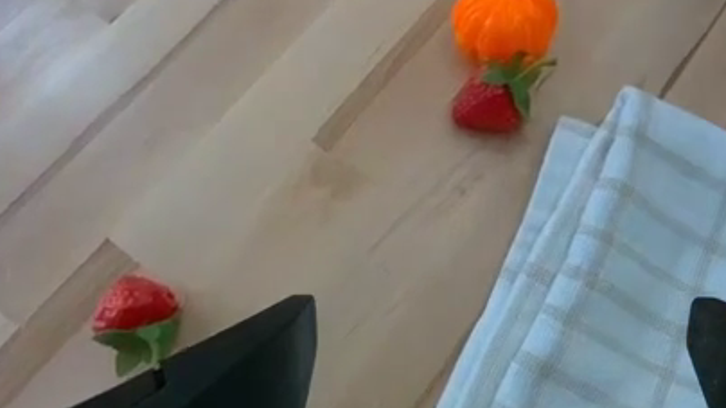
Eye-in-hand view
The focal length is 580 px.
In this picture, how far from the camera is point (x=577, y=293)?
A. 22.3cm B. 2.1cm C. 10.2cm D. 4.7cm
A
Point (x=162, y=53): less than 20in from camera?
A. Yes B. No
A
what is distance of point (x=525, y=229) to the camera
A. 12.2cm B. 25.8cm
B
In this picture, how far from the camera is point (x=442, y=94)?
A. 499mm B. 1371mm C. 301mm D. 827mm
C
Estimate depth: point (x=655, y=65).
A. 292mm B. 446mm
A
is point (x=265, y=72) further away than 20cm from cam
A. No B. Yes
B
